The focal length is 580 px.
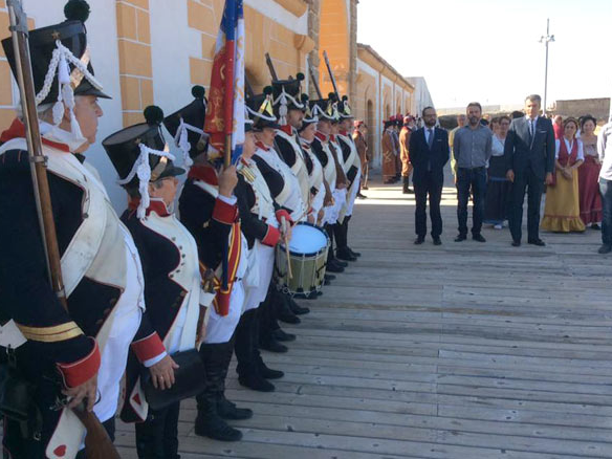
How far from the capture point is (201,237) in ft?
9.58

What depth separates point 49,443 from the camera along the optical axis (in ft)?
5.85

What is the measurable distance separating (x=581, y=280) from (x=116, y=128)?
15.9ft

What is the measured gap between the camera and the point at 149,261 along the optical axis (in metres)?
2.41

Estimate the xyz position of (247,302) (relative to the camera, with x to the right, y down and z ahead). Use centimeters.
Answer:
(-35, 44, 352)

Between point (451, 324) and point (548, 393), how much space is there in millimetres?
1314

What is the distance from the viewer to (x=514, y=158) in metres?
7.57

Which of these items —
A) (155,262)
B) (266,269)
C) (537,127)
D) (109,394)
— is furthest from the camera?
(537,127)

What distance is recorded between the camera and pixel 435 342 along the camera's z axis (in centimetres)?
444

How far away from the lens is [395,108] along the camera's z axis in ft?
91.0

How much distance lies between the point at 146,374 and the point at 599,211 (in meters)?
8.39

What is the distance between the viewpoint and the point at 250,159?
360 cm

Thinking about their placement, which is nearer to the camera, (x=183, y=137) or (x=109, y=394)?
(x=109, y=394)

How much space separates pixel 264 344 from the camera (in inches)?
171

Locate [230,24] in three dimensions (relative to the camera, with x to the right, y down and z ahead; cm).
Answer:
(-36, -96, 271)

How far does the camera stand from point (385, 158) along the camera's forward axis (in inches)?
632

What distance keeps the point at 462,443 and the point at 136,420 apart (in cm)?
167

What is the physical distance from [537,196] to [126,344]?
669 centimetres

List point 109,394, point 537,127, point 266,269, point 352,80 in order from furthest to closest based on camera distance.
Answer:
point 352,80 → point 537,127 → point 266,269 → point 109,394

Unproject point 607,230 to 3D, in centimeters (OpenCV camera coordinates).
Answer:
(374, 1, 718)

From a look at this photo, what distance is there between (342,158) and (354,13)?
9.13 metres

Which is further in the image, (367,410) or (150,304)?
(367,410)
